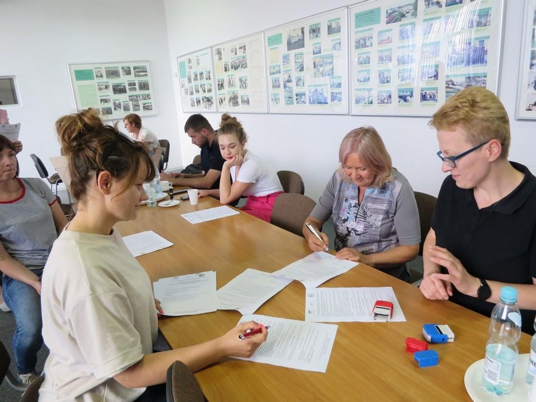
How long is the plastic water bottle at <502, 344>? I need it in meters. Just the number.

0.222

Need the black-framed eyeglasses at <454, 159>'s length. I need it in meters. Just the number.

0.127

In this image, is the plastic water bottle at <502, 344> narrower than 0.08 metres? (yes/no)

yes

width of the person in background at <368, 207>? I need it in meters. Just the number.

0.397

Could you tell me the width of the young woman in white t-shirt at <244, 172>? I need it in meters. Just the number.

0.353

